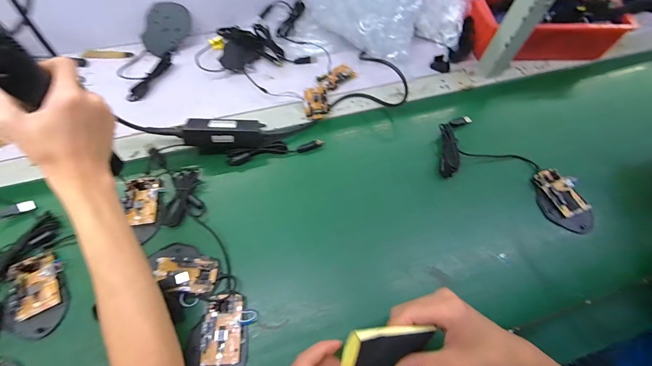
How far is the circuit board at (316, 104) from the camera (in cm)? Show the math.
Opposite edges: (316, 85), (316, 120)
Physical span ≈ 6.4 cm
Apparent span = 120 - 85 = 35 px
Focal length ≈ 300 px
Depth = focal length · physical span / apparent span = 300 · 6.4 / 35 = 54.9 cm
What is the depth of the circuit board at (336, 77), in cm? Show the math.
Opposite edges: (319, 85), (351, 68)
Physical span ≈ 7.1 cm
Apparent span = √((351 - 319)² + (85 - 68)²) = 36 px
Depth = focal length · physical span / apparent span = 300 · 7.1 / 36 = 59.2 cm
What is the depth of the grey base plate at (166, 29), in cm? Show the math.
Opposite edges: (161, 2), (161, 57)
Physical span ≈ 10.9 cm
Apparent span = 57 - 2 = 55 px
Depth = focal length · physical span / apparent span = 300 · 10.9 / 55 = 59.5 cm
